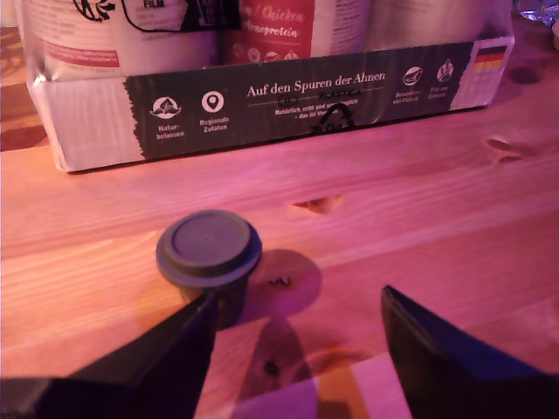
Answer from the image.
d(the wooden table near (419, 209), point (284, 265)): 0.09 m.
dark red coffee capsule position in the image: Not in view.
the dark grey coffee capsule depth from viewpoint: 0.13 m.
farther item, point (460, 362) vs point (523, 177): Point (523, 177).
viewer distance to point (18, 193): 0.21 m.
